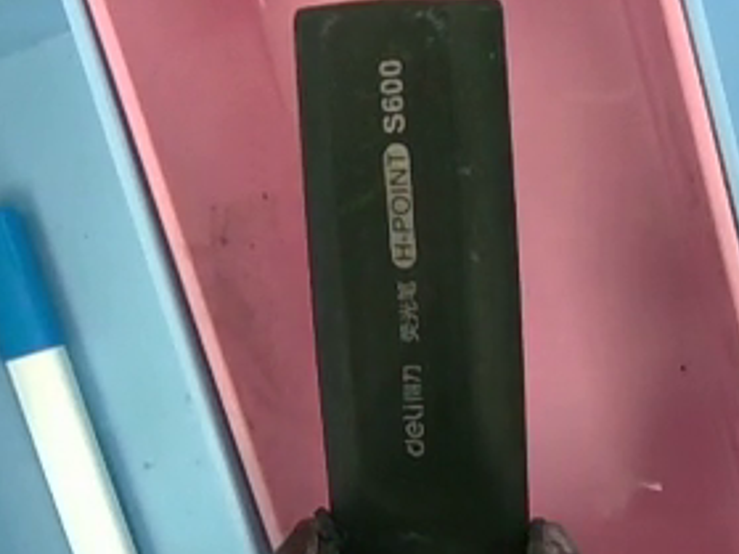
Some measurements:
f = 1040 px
1. Depth of the spot at [14, 263] from the viewer?
21.6 centimetres
2. Depth of the spot at [369, 457] from the viewer?
12.5 centimetres
3. Depth of the spot at [737, 499] from the viewer?
19.9 centimetres
